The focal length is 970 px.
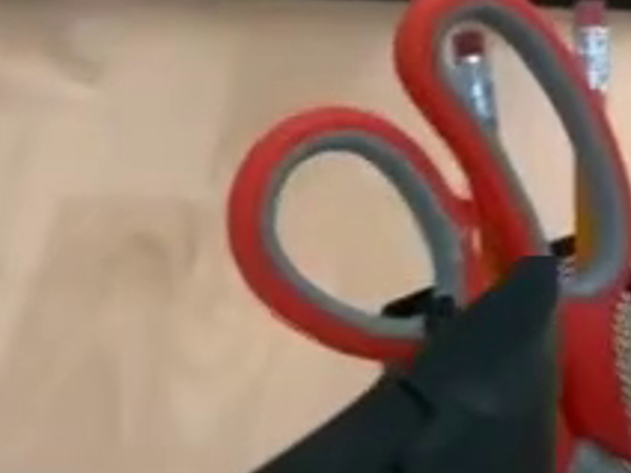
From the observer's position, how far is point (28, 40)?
41.5cm

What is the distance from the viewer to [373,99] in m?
0.388

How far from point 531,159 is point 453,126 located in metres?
0.198

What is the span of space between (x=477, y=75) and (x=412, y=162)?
0.068ft

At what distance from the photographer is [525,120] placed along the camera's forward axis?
37.7cm

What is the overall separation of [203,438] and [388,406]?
226 millimetres

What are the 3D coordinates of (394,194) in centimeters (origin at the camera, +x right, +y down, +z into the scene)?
(2.9, -1.5, 35.2)

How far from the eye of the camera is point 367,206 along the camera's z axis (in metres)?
0.349

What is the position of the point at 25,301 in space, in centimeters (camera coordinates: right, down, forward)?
(-8.5, 1.8, 32.6)

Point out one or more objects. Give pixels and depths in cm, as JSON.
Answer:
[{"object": "red-handled scissors", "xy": [501, 209], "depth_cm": 17.4}]

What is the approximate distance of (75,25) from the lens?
0.422 m

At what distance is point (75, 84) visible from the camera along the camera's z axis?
1.298ft

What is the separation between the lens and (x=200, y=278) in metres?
0.330

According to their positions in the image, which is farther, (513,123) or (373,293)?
(513,123)

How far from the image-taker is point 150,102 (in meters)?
0.389

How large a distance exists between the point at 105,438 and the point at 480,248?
153 millimetres
